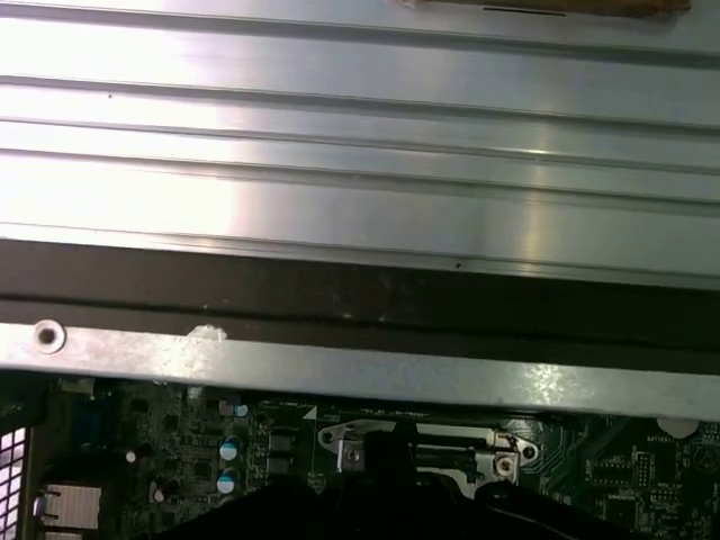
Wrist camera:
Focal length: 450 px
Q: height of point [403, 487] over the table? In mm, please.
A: 123 millimeters
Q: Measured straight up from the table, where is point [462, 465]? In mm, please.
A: 33 millimeters
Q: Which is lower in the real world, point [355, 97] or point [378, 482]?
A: point [355, 97]
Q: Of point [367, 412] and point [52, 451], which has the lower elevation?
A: point [367, 412]
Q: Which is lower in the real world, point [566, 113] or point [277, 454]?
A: point [566, 113]
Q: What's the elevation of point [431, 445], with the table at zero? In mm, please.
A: 30 millimeters
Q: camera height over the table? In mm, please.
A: 235 millimeters
